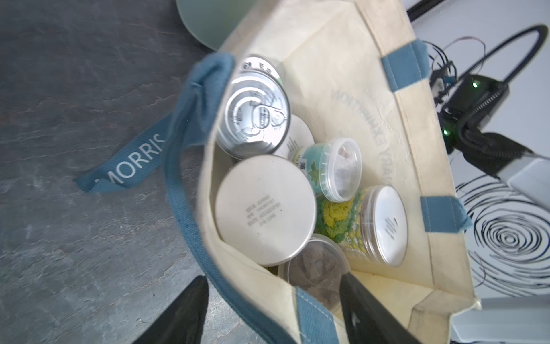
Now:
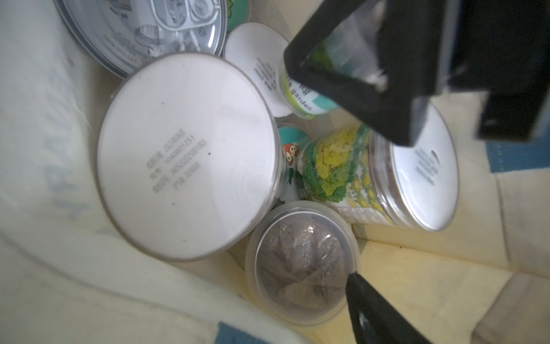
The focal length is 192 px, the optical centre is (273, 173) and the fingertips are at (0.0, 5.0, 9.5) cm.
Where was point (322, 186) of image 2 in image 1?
[327, 231]
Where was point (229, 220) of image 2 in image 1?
[289, 246]
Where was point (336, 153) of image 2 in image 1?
[339, 211]
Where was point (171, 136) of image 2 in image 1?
[261, 197]
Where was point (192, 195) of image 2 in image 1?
[269, 230]
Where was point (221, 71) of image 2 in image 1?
[291, 168]
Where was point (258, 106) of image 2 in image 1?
[309, 190]
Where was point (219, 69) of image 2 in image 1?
[290, 167]
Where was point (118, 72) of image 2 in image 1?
[229, 152]
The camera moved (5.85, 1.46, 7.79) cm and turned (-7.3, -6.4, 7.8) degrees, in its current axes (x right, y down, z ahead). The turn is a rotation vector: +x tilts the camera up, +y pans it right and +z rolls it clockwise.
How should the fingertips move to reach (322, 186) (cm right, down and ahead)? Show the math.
Same point in image 1: (327, 231)
Lens distortion: small
Corrected for the turn = (327, 231) rotated by (7.3, 6.4, -7.8) degrees = (355, 198)
Parallax in x = 355 - 322 = 33 px
Pixels from centre = 355 - 273 = 82 px
Depth = (focal length * move right - pixels from centre * move ahead) / parallax = (192 * 5.85 - 82 * 7.79) / 33 = (1123.2 - 638.78) / 33 = 484.42 / 33 = 14.7 cm
Right of the camera = (x - centre x) * depth / focal length = (322 - 273) * 14.7 / 192 = 3.8 cm
Down from the camera = (y - centre y) * depth / focal length = (186 - 173) * 14.7 / 192 = 1.0 cm
Offset = (right, down, depth) - fingertips = (3.8, 1.0, 14.7) - (0.0, 5.0, 9.5) = (3.8, -4.0, 5.2) cm
Would closing now pinch that exact spot? no
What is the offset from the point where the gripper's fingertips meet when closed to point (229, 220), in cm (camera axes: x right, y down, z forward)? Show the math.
Same point in image 1: (289, 246)
Lens distortion: small
Corrected for the turn = (289, 246) rotated by (7.3, 6.4, -7.8) degrees = (318, 216)
Parallax in x = 318 - 229 = 89 px
Pixels from centre = 318 - 273 = 45 px
Depth = (focal length * move right - pixels from centre * move ahead) / parallax = (192 * 5.85 - 45 * 7.79) / 89 = (1123.2 - 350.55) / 89 = 772.65 / 89 = 8.7 cm
Right of the camera = (x - centre x) * depth / focal length = (229 - 273) * 8.7 / 192 = -2.0 cm
Down from the camera = (y - centre y) * depth / focal length = (220 - 173) * 8.7 / 192 = 2.1 cm
Offset = (right, down, depth) - fingertips = (-2.0, 2.1, 8.7) - (0.0, 5.0, 9.5) = (-2.0, -2.9, -0.8) cm
Would closing now pinch that exact spot? no
